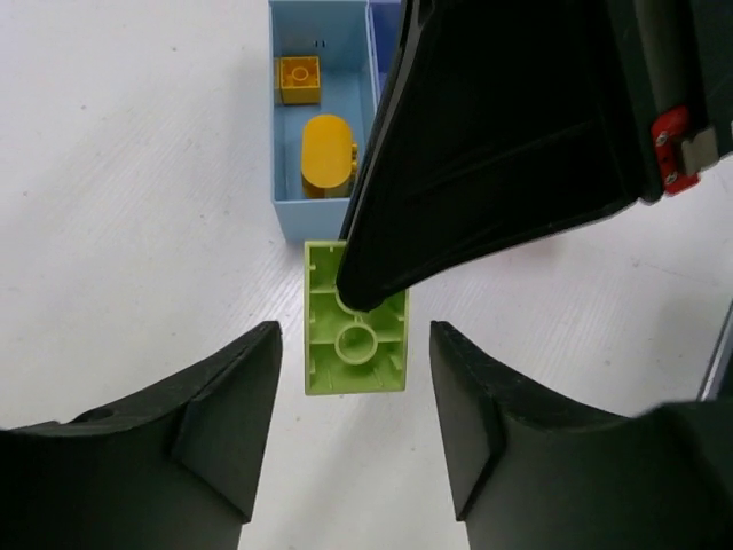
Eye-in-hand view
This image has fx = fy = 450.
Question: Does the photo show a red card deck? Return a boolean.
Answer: false

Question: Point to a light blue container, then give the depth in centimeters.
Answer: 278,138, 32.9 centimetres

